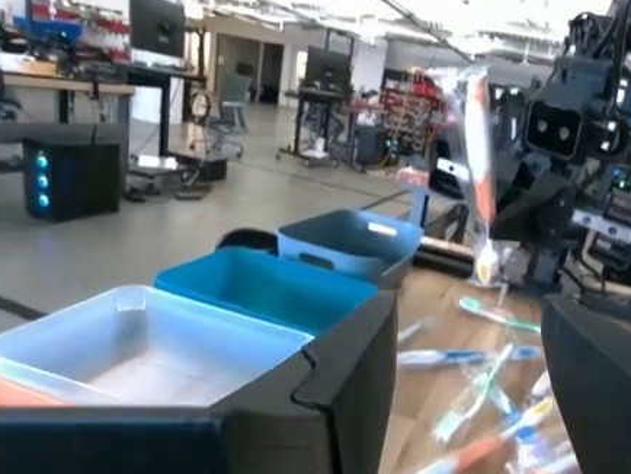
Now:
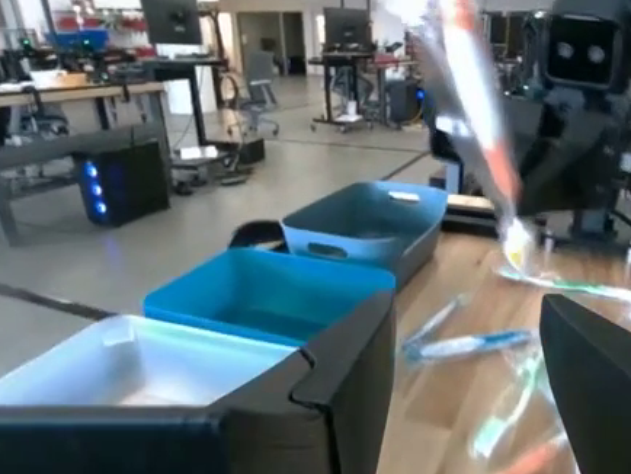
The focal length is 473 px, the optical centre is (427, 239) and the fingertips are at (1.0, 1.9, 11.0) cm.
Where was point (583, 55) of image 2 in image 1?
[555, 133]
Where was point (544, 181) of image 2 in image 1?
[513, 215]
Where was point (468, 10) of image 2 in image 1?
[484, 91]
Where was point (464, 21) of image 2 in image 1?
[480, 97]
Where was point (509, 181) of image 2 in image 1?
[489, 210]
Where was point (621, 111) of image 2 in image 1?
[578, 178]
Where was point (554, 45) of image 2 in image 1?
[534, 121]
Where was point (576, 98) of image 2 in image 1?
[545, 162]
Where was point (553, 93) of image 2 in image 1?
[529, 156]
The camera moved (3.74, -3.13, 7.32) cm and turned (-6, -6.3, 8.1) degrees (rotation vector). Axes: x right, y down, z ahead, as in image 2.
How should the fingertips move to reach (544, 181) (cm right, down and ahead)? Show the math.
Match in image 1: (513, 215)
Lens distortion: small
Corrected for the turn = (513, 215) rotated by (6, 6.3, -8.1) degrees = (561, 148)
Parallax in y = 148 - 181 = -33 px
Pixels from centre = 148 - 239 = -91 px
Depth = (focal length × move down - pixels from centre × move ahead) / parallax = (473 × (-3.13) - (-91) × 7.32) / (-33) = (-1480.49 - (-666.12)) / (-33) = -814.37 / (-33) = 24.7 cm
Right of the camera = (x - centre x) × depth / focal length = (544 - 427) × 24.7 / 473 = 6.1 cm
Down from the camera = (y - centre y) × depth / focal length = (181 - 239) × 24.7 / 473 = -3.0 cm
From the fingertips = (right, down, depth) - fingertips = (6.1, -3.0, 24.7) - (1.0, 1.9, 11.0) = (5.1, -4.9, 13.7) cm
If I closed now, would that point be between the fingertips? no
